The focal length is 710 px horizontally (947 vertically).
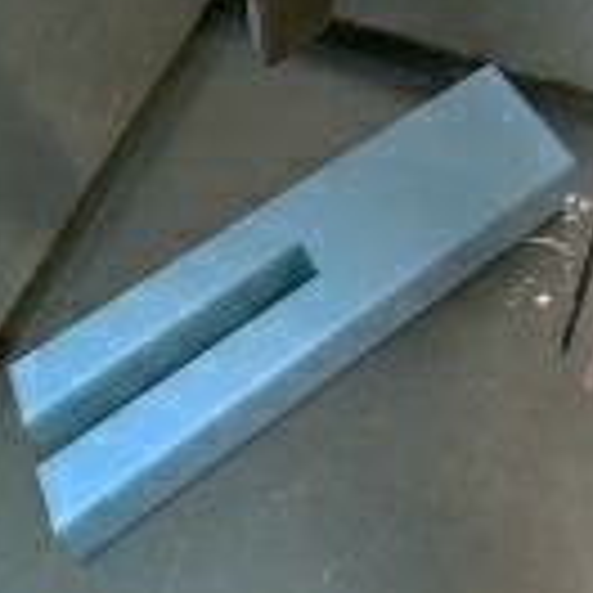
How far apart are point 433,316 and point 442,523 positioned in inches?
1.79

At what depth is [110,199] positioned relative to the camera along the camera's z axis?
226 mm

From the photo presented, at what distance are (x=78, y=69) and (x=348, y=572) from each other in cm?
13.8

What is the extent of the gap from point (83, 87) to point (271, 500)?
0.113m

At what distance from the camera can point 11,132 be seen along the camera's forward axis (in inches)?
8.09

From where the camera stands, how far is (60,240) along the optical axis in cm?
21.4

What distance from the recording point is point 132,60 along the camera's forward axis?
0.759ft

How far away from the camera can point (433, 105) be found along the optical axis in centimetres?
20.6

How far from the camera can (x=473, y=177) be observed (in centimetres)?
19.2

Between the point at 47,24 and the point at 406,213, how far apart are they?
4.48 inches

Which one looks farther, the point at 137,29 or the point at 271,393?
the point at 137,29

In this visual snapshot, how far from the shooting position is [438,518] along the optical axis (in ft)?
0.537

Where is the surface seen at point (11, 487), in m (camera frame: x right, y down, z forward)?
(-0.070, 0.036, 0.184)

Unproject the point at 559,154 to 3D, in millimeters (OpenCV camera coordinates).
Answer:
(74, -30, 191)

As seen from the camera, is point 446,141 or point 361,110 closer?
point 446,141

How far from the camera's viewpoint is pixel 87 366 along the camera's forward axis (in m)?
0.179

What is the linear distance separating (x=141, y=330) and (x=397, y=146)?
8.0 cm

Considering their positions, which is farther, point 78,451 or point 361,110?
point 361,110

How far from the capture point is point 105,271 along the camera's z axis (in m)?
0.213

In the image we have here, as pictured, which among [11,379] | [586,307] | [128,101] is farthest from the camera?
[128,101]

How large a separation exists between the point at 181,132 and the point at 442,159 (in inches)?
3.48

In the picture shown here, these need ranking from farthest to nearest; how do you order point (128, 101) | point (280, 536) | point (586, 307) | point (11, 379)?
point (128, 101) → point (11, 379) → point (280, 536) → point (586, 307)

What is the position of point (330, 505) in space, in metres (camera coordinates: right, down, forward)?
(0.008, 0.038, 0.169)
